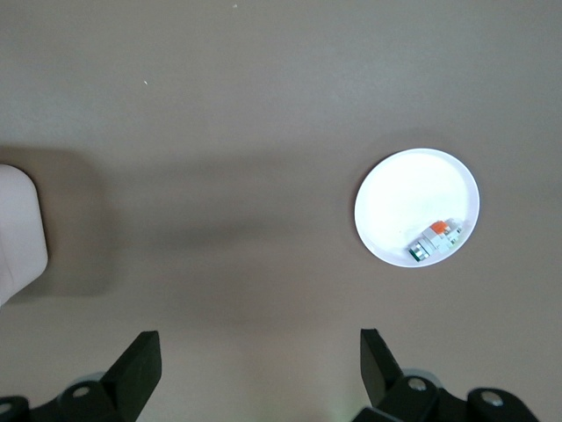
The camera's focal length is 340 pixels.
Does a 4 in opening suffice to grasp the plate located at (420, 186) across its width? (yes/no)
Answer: No.
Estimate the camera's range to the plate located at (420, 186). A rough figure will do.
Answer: ~20 in.
